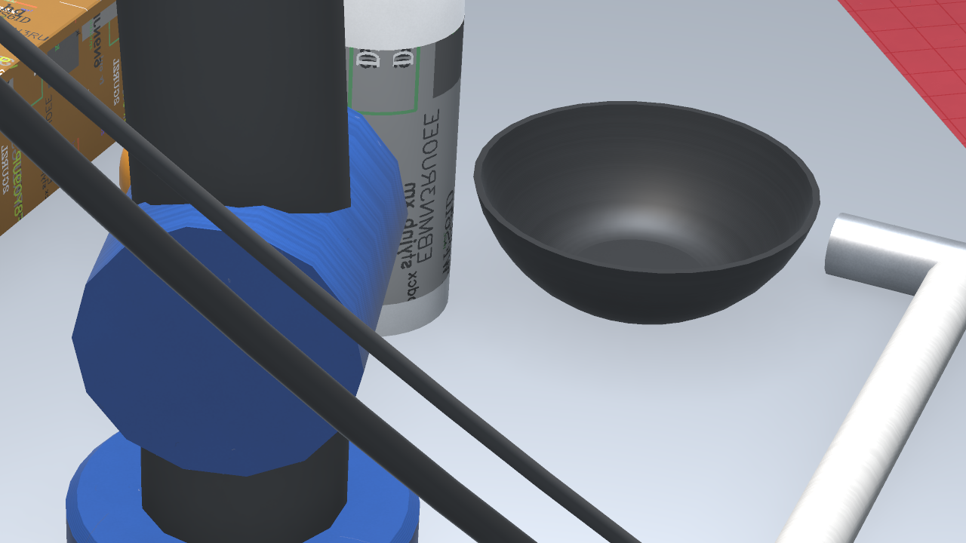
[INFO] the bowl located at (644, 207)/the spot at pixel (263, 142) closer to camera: The spot at pixel (263, 142)
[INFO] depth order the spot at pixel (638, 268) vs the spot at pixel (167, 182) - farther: The spot at pixel (638, 268)
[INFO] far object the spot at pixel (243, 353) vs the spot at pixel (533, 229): The spot at pixel (533, 229)
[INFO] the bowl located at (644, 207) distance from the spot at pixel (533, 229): 5.5 cm
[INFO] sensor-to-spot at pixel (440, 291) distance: 119.2 cm
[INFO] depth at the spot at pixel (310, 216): 93.7 cm
